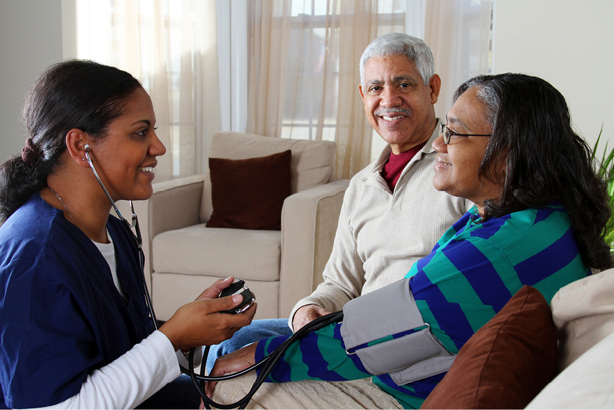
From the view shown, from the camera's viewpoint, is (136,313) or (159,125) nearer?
(136,313)

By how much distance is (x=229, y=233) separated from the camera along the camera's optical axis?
8.39 ft

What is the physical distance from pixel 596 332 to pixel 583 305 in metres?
0.03

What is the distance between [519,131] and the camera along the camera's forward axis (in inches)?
34.0

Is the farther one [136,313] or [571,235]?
[136,313]

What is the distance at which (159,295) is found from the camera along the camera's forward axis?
101 inches

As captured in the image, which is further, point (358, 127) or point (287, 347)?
point (358, 127)

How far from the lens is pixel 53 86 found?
93 centimetres

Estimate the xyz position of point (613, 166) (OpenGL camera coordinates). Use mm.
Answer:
(1130, 140, -1817)

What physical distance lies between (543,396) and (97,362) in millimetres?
683

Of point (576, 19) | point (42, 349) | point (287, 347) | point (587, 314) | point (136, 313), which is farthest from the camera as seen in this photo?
point (576, 19)

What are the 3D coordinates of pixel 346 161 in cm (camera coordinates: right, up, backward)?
(28, 31, -355)

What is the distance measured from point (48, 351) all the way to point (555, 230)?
0.81 meters

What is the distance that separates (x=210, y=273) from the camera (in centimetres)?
248

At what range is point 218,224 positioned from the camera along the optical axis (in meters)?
2.80

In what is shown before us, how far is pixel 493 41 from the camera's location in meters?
2.62

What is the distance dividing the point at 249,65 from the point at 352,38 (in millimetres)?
839

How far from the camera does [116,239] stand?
1.12 metres

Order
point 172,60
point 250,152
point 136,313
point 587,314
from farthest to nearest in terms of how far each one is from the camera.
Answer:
point 172,60, point 250,152, point 136,313, point 587,314

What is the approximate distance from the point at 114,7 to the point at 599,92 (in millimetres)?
3354

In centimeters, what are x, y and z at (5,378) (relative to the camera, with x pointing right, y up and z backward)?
(-46, -26, -75)

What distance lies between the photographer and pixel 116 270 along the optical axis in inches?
42.6

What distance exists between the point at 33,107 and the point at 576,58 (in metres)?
2.46
